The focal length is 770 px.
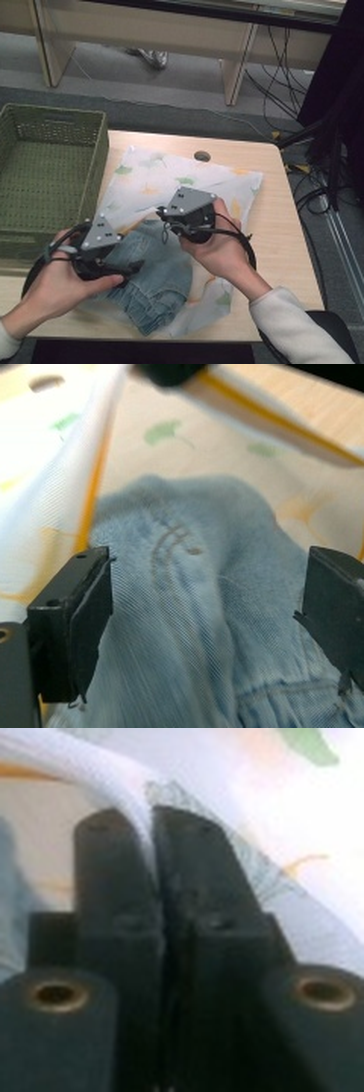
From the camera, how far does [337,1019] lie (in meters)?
0.07

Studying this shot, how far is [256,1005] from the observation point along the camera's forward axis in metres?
0.07

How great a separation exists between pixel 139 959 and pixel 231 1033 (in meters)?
0.01

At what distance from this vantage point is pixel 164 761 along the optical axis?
0.36 meters

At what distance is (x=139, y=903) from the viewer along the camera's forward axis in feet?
0.28

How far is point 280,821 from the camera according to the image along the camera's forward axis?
37.1 cm

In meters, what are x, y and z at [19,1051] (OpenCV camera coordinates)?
(-0.013, 0.011, 0.063)

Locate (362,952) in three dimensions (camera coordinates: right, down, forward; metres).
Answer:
(0.074, 0.017, 0.343)

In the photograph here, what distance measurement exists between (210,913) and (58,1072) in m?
0.03

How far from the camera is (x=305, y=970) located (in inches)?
3.02

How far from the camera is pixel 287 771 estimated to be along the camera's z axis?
0.39 m

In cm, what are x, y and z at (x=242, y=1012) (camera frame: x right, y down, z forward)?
(0.6, 1.0, 7.9)

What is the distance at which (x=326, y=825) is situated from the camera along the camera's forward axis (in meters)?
0.38

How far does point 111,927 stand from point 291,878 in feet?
0.92

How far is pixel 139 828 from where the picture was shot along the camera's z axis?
10.4cm
